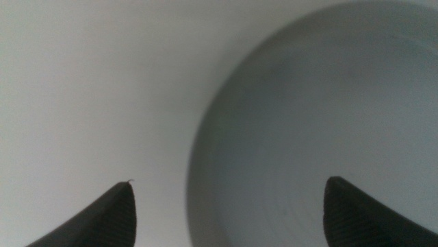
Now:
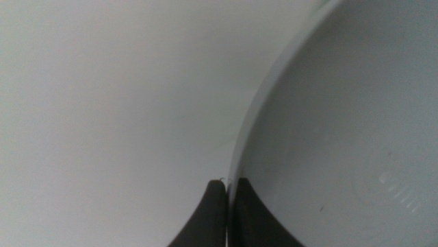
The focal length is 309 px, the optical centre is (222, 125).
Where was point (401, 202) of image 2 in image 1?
out of view
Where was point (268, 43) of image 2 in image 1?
out of view
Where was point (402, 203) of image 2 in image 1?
out of view
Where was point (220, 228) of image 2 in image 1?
on the gripper
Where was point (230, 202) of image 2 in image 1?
on the gripper
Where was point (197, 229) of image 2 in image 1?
on the gripper
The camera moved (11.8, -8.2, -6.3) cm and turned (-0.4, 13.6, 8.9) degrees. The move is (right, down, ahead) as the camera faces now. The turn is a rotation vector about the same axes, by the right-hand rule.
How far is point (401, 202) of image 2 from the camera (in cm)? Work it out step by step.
Match in image 1: out of view, so can't triangulate
Estimated depth: about 16.1 cm
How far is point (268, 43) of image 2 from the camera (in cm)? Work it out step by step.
Match in image 1: out of view, so can't triangulate
Estimated depth: about 27.6 cm
